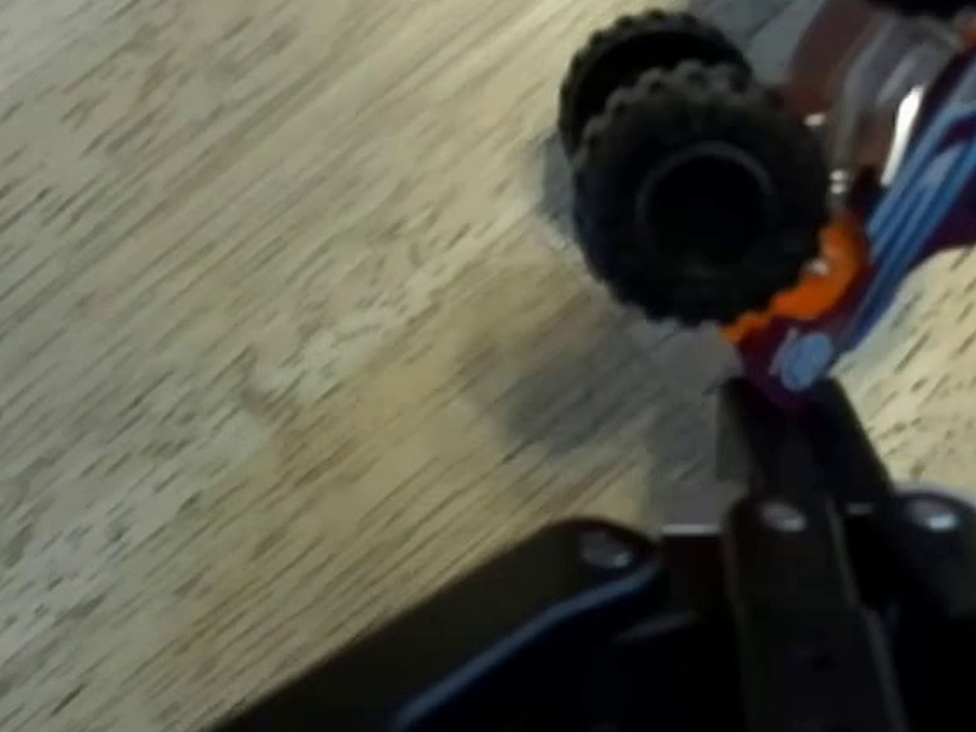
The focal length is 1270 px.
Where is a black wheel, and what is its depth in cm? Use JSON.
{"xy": [698, 164], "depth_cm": 13.2}
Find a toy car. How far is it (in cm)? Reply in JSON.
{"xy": [767, 195], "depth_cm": 13.2}
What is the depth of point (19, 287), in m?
0.184
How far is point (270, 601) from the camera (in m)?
0.182
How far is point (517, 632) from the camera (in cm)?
10.7
